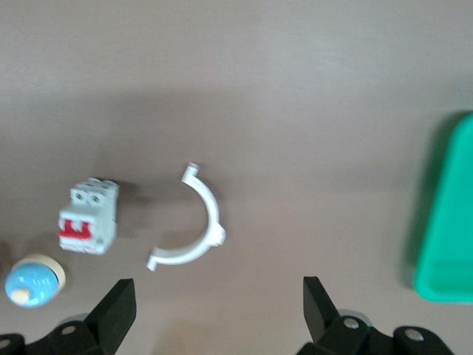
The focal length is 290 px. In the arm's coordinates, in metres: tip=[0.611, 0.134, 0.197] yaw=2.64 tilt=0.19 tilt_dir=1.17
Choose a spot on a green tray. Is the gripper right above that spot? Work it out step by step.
Green tray: pixel (444, 271)
Going straight down, the gripper lands at: (224, 178)
Gap right in the picture ≈ 0.319 m
Gap up in the picture ≈ -0.150 m
Picture right, in the arm's axes = (cos(yaw), sin(yaw)) = (cos(2.64), sin(2.64)) = (-0.877, 0.481)
Picture up, in the arm's axes = (-sin(yaw), cos(yaw)) = (-0.481, -0.877)
Move = gap right × picture right + gap up × picture up = 0.319 × (-0.877, 0.481) + (-0.150) × (-0.481, -0.877) = (-0.208, 0.285) m
Goal = tip + move = (0.611, 0.134) + (-0.208, 0.285) = (0.403, 0.419) m
Distance to move = √((-0.208)² + 0.285²) = 0.353 m
Lined up (within 0.02 m)? 0.353 ≥ 0.02, so no
